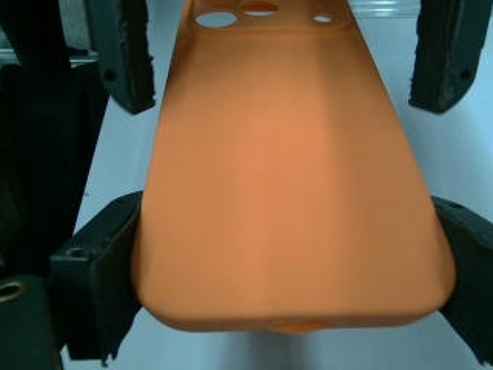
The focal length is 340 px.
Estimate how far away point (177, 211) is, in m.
0.08
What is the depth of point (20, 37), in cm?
36.0
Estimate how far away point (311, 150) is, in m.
0.09
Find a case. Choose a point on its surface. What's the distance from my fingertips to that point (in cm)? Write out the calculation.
Where the fingertips would meet: pixel (275, 204), depth ≈ 11.2 cm
Case: pixel (285, 178), depth ≈ 8.6 cm
Ahead = object depth - fingertip depth = 8.6 - 11.2 = -2.6 cm
Right of the fingertips ≈ 0.0 cm
Down from the fingertips ≈ -0.8 cm
Distance = √(ahead² + right² + down²) = √((-2.6)² + 0.0² + (-0.8)²) = 2.7 cm
